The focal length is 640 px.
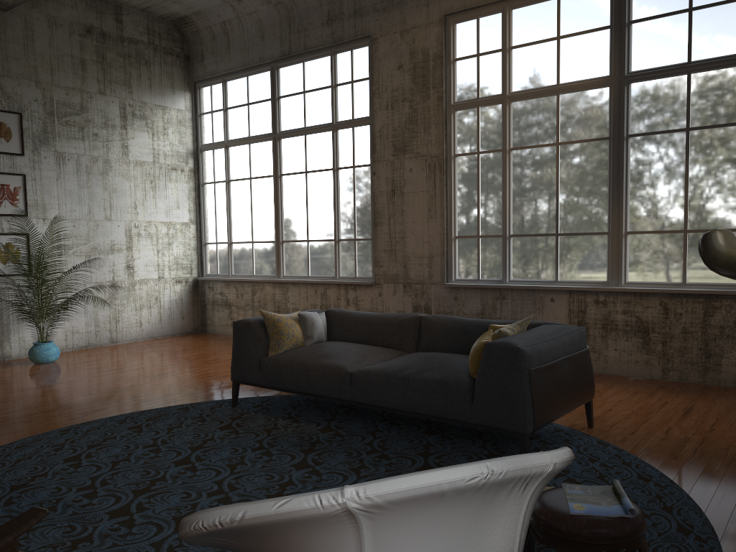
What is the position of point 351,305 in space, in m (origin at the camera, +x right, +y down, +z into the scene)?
(-0.23, 0.13, 9.22)

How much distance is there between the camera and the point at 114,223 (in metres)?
9.92

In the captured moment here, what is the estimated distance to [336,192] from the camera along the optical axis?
30.5ft

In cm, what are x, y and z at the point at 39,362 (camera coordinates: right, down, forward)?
(-429, 86, 832)

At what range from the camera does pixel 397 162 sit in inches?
337

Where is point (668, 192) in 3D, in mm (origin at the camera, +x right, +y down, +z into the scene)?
(3139, -1083, 6664)

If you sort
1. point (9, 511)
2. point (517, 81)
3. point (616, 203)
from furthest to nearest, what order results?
1. point (517, 81)
2. point (616, 203)
3. point (9, 511)

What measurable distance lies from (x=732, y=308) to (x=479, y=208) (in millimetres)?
3015

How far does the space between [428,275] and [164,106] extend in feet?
18.1

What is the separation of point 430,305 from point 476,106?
258cm

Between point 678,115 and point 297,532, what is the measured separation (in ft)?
21.8

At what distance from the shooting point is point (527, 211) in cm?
760

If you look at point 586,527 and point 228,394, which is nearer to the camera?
point 586,527

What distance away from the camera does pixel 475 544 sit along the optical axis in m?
1.36

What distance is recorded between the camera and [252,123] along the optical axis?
10263mm

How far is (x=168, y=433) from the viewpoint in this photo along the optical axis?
5.12 meters

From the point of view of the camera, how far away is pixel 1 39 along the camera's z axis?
8.52 metres

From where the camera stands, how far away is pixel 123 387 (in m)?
6.89

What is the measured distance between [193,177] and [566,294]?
6836 millimetres

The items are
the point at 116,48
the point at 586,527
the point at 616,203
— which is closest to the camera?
the point at 586,527

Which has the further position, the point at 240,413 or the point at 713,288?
the point at 713,288

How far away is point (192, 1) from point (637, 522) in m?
9.88

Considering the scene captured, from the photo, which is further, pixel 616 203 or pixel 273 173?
pixel 273 173
